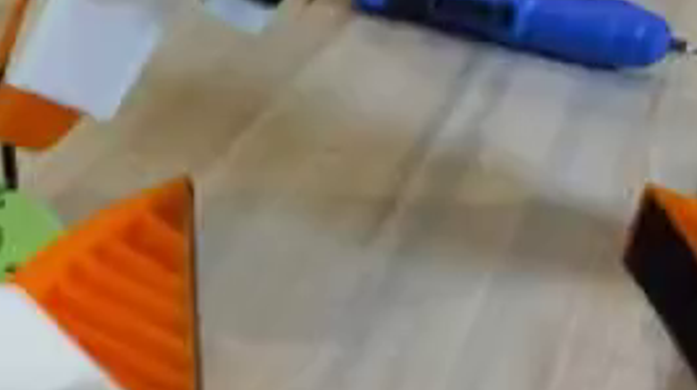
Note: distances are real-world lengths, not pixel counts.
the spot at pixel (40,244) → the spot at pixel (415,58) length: 317 mm.
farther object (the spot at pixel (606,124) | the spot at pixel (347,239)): The spot at pixel (606,124).
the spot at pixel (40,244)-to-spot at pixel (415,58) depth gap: 248 mm.
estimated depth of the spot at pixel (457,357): 412 mm.
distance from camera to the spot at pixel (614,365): 435 mm.
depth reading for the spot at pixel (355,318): 415 mm.
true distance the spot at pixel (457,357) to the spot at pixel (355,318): 45 mm.
